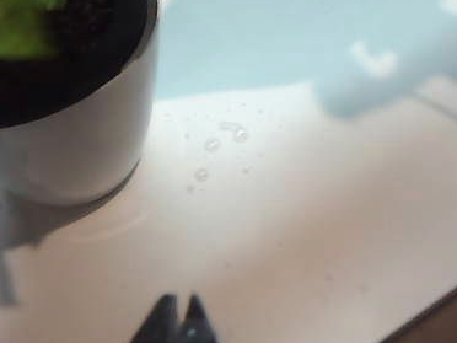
Query: teleop check: sideways distance from claw to the potted plant at <66, 130> (inches)? Roughly is fine.
Result: left 3
Query: How far does the arm still need to advance before the fingertips are even with the potted plant at <66, 130> (inches)? Roughly is fine. Number only.
Result: 6
